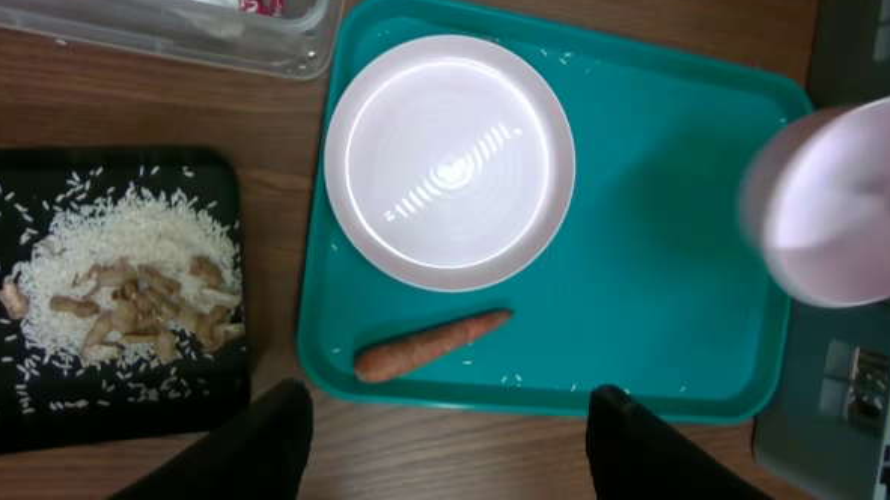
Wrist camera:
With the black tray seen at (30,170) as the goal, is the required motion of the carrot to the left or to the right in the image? left
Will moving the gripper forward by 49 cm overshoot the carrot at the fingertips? yes
